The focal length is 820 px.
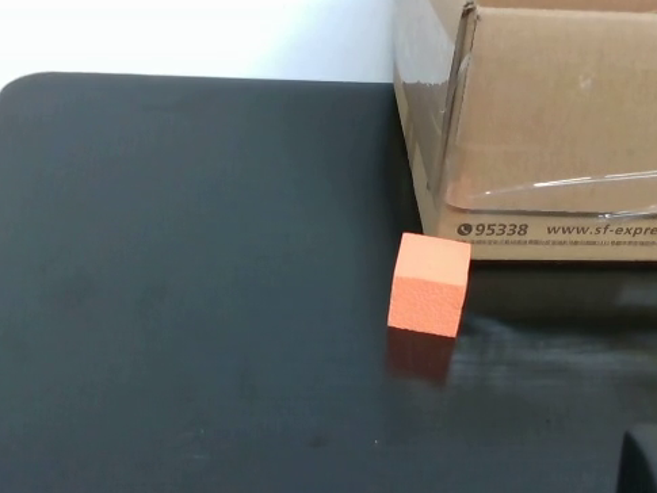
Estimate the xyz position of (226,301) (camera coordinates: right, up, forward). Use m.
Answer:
(-0.054, -0.030, 0.441)

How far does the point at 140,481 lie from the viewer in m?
0.351

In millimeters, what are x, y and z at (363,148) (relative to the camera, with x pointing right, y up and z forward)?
(24, 68, 570)

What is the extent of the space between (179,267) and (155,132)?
0.476 ft

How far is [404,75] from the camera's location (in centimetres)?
56.9

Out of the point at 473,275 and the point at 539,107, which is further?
the point at 473,275

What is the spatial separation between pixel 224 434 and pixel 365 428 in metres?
0.065

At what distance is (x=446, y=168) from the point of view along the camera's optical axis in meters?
0.436

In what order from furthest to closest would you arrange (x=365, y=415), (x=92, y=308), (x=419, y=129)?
1. (x=419, y=129)
2. (x=92, y=308)
3. (x=365, y=415)

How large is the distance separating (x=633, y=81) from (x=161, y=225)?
0.891ft

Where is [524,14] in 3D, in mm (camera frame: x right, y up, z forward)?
(90, 106, 375)

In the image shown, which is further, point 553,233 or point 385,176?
point 385,176

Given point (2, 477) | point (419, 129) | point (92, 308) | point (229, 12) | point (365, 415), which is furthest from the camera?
point (229, 12)

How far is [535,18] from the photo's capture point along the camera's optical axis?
1.234ft

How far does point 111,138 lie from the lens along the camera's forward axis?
0.560 metres

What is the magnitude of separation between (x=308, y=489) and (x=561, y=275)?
0.210 metres

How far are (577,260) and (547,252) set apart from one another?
0.021 meters

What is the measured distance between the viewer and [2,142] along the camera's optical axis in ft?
1.795

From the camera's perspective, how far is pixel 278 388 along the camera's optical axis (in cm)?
39.5

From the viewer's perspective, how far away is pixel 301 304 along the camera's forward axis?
442 millimetres

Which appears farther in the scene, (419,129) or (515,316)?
(419,129)

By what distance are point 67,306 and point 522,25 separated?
266 millimetres

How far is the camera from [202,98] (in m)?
0.609
